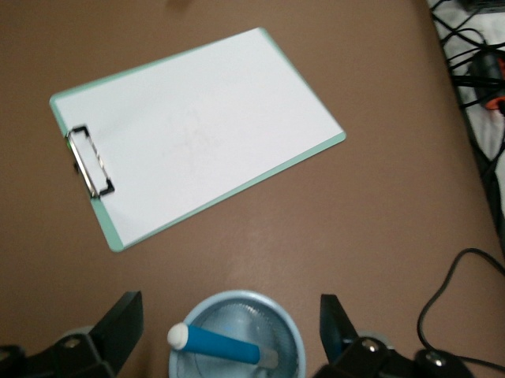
Could you estimate how far the marker seen at <222, 344> is from the camera? Answer: 210 mm
what's the in-plane offset to the marker seen at <222, 344> from the tool tip's line Answer: 11 mm to the left, then 52 mm down
